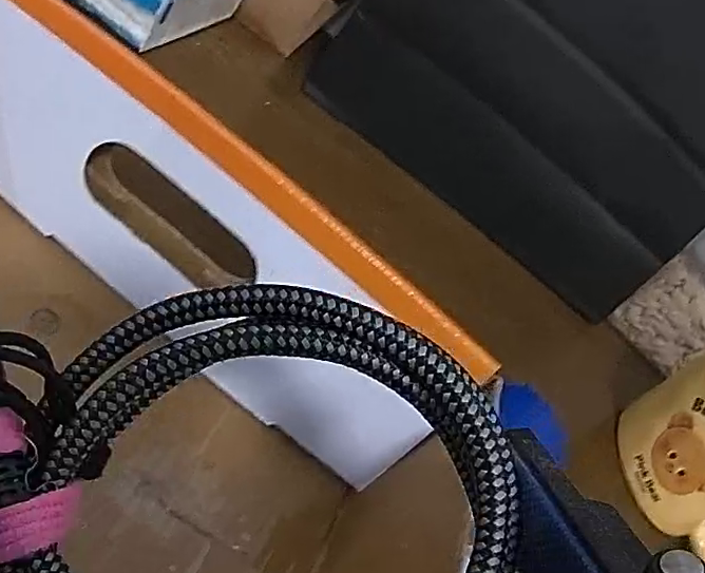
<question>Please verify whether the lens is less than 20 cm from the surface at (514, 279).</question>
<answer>No</answer>
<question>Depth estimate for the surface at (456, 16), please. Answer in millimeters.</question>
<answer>335 mm</answer>
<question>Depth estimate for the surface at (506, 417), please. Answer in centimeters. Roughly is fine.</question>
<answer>28 cm</answer>
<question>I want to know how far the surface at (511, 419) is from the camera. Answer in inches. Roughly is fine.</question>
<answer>11 in</answer>
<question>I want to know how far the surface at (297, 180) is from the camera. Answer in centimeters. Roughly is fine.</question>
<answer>32 cm</answer>
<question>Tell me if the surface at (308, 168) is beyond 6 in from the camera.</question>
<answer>Yes</answer>
